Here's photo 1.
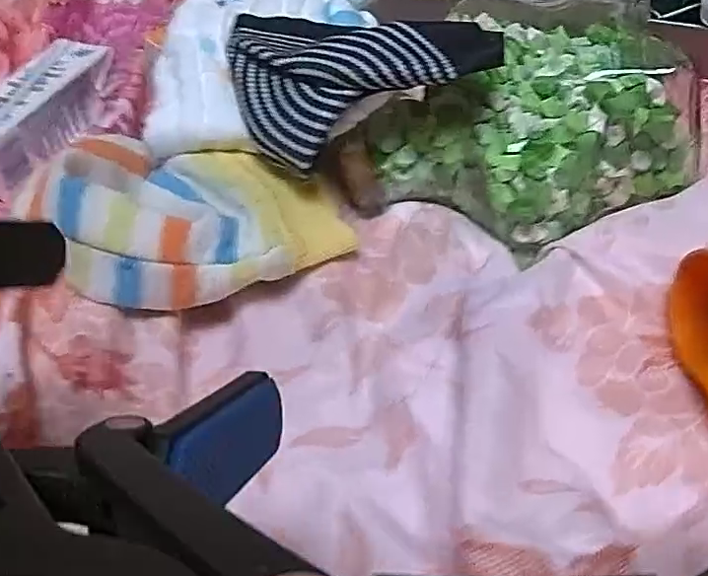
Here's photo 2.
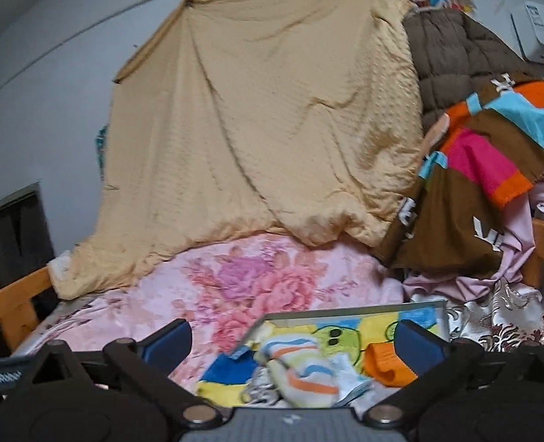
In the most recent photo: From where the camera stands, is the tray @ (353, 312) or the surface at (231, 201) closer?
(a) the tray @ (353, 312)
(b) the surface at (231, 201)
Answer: a
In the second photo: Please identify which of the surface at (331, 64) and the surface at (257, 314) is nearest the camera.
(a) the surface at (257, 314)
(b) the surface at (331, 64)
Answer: a
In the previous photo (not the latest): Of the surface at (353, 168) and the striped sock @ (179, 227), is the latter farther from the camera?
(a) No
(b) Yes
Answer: a
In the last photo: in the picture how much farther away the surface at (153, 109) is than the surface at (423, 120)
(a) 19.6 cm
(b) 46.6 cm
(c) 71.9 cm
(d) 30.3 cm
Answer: b
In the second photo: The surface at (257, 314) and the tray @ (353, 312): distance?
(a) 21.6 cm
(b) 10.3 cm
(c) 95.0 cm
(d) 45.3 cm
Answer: a
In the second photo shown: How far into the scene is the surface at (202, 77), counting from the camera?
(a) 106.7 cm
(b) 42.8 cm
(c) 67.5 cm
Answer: a
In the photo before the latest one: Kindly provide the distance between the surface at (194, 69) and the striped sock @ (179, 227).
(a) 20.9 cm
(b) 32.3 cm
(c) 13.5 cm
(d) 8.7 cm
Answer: d
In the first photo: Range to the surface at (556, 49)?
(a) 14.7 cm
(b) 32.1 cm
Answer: b
